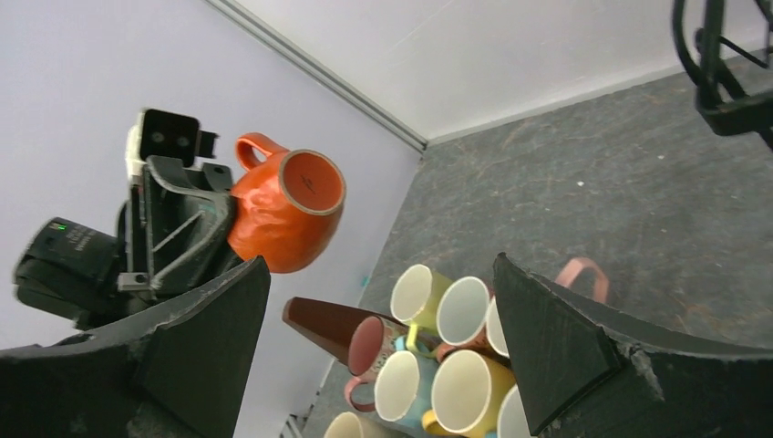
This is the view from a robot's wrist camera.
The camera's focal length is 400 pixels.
(1) How broad is the orange mug @ (288, 192)? (Unit: centimetres)
Solution: Around 5.5 cm
(2) Depth reading at the orange mug @ (288, 192)? (Unit: centimetres)
Solution: Around 19.0 cm
